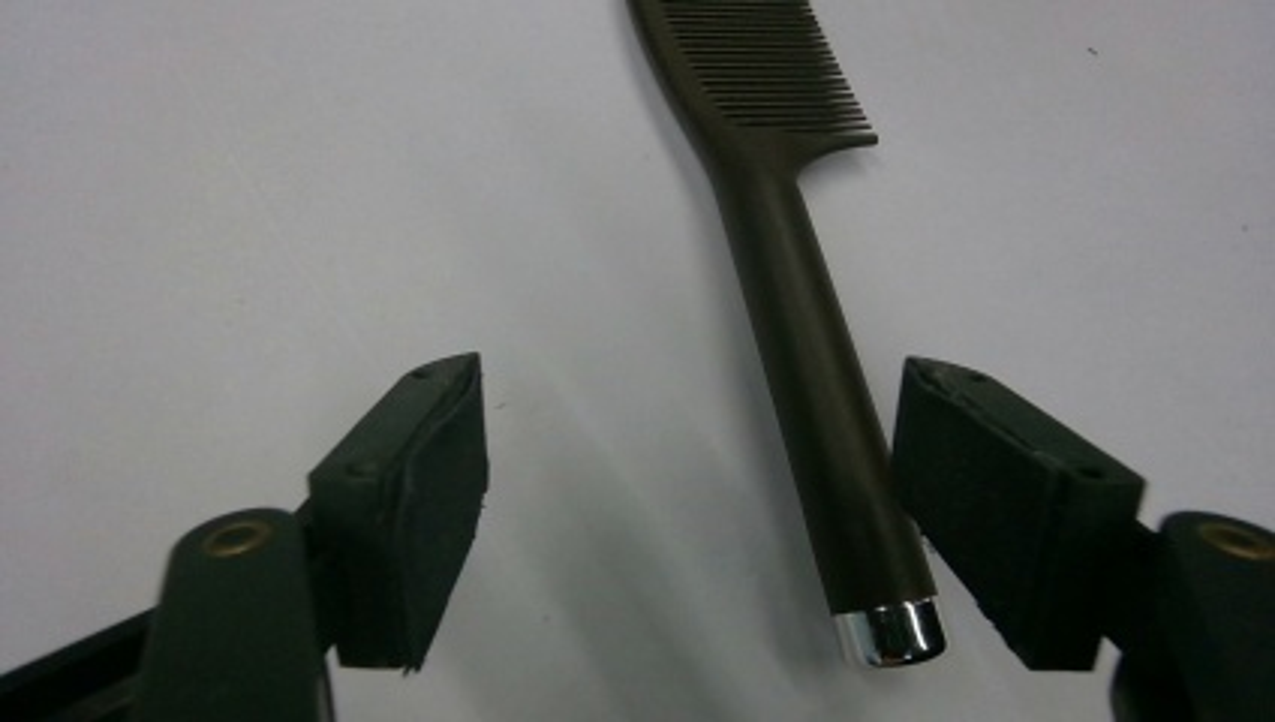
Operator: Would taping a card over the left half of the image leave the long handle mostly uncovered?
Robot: yes
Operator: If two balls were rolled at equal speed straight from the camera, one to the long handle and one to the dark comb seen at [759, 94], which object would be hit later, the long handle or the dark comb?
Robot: the dark comb
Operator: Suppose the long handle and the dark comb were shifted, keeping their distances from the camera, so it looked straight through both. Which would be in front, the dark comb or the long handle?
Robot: the long handle
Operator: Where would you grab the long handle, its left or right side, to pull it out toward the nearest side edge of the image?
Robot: right
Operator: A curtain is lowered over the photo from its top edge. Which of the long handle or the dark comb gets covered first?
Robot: the dark comb
